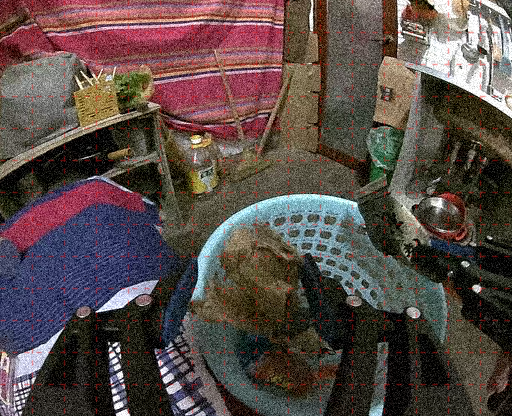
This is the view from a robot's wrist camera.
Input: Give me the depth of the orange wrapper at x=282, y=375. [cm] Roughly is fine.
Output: 24cm
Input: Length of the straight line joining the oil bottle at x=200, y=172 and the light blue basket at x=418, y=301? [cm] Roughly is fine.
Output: 101cm
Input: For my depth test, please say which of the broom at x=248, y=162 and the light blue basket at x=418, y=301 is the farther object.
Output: the broom
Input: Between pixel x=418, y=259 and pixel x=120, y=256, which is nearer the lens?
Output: pixel x=418, y=259
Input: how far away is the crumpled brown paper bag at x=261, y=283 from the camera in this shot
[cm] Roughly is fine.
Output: 11cm
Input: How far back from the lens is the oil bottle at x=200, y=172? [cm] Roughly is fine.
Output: 103cm
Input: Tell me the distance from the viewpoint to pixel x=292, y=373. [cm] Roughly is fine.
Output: 23cm
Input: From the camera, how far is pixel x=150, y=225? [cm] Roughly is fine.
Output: 29cm
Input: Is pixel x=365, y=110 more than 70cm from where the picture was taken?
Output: yes
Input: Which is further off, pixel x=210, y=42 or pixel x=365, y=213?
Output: pixel x=210, y=42
